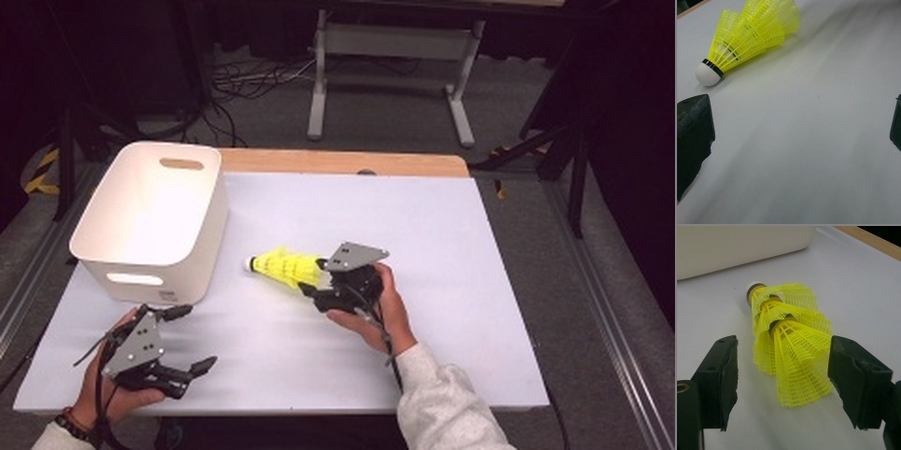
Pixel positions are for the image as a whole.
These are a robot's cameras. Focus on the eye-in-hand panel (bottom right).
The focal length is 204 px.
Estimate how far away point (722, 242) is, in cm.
23.4
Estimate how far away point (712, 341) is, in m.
0.194
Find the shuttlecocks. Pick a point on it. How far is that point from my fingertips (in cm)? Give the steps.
Where the fingertips would meet: pixel (782, 349), depth ≈ 11.2 cm
Shuttlecocks: pixel (793, 342), depth ≈ 14.1 cm
Ahead = object depth - fingertip depth = 14.1 - 11.2 = 2.9 cm
Right of the fingertips ≈ 1.0 cm
Down from the fingertips ≈ -0.4 cm
Total distance = √(ahead² + right² + down²) = √(2.9² + 1.0² + (-0.4)²) = 3.1 cm
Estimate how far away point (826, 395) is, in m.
0.166
